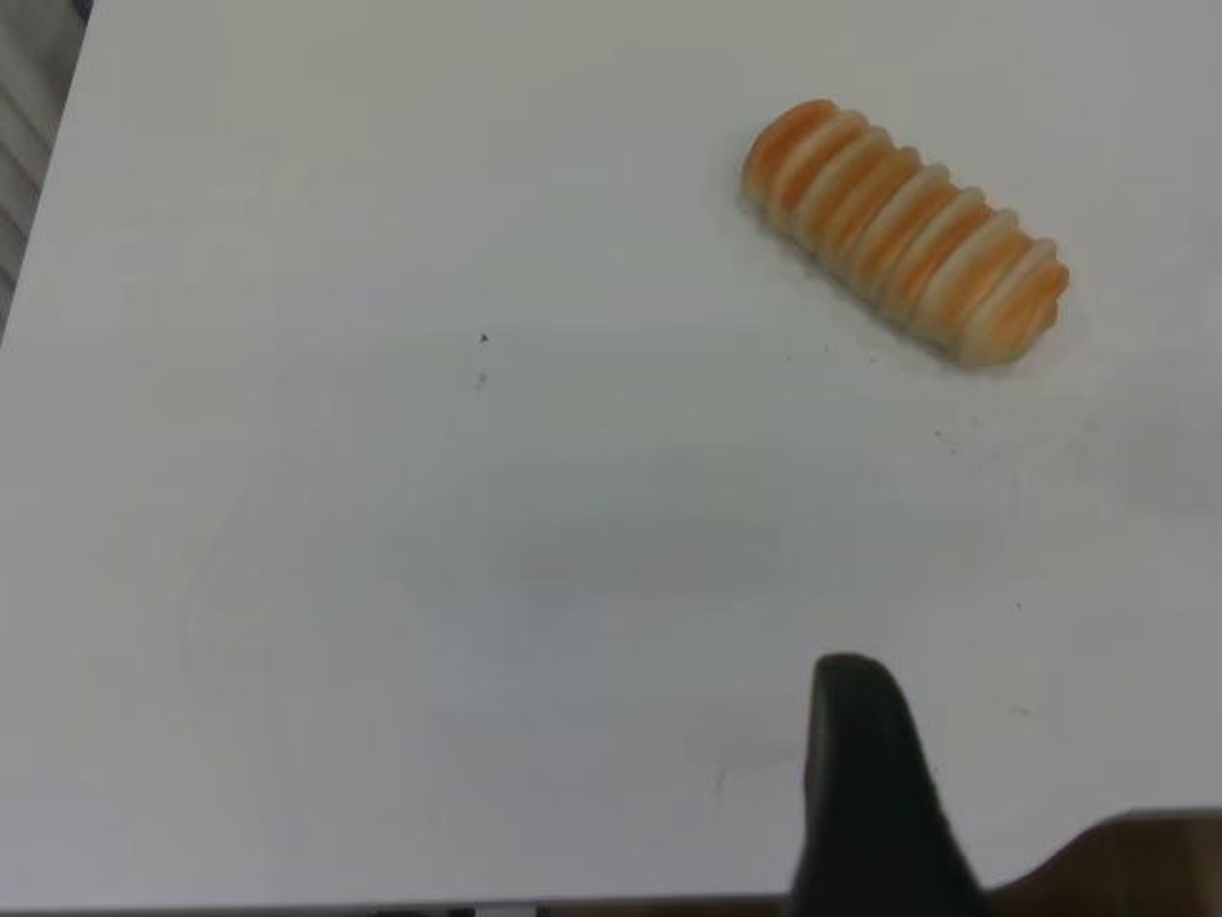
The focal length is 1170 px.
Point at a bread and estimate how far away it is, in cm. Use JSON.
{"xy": [948, 268], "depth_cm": 45.2}
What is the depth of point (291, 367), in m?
0.487
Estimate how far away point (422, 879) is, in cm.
37.9
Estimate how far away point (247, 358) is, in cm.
49.0
